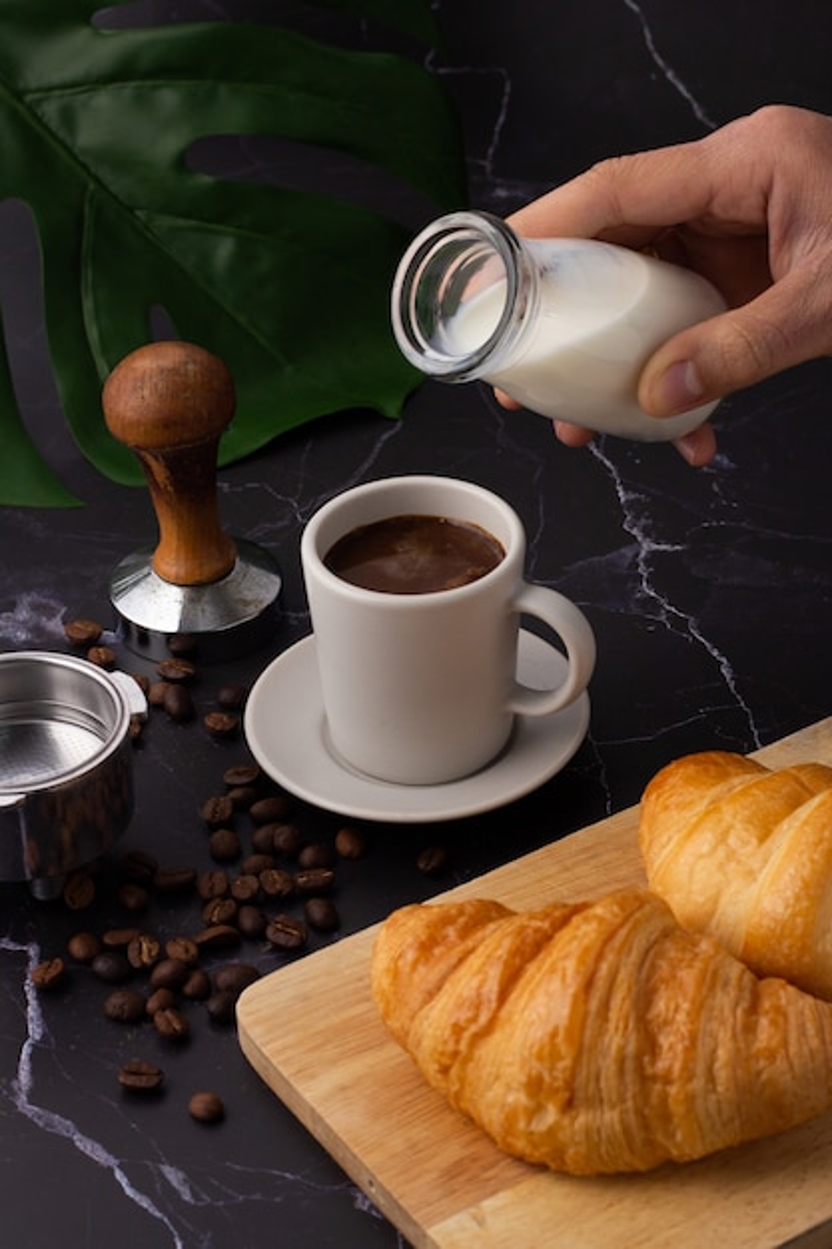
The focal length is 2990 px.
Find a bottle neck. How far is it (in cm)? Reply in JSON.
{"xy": [461, 296], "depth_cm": 93.4}
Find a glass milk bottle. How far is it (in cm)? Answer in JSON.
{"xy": [547, 320], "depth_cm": 90.2}
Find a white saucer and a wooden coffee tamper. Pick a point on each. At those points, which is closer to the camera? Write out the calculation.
White saucer: pixel (398, 803), depth ≈ 96.1 cm
Wooden coffee tamper: pixel (186, 509), depth ≈ 106.8 cm
Compare the depths: 96.1 < 106.8
Closer to the camera: white saucer
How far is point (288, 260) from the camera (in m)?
1.212
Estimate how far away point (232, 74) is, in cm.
118.7
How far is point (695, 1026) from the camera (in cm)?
82.4
